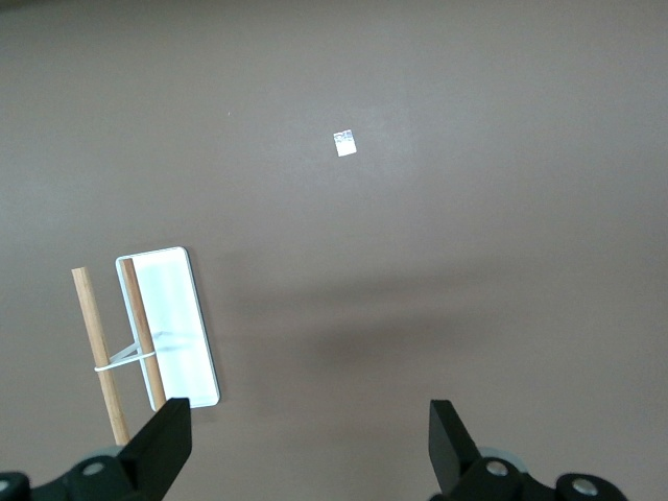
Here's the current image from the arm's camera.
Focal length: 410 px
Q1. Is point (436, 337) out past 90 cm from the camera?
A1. no

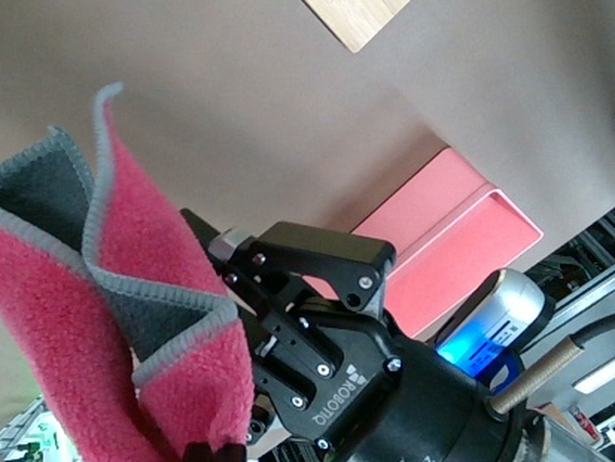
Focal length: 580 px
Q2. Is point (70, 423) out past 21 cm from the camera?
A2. no

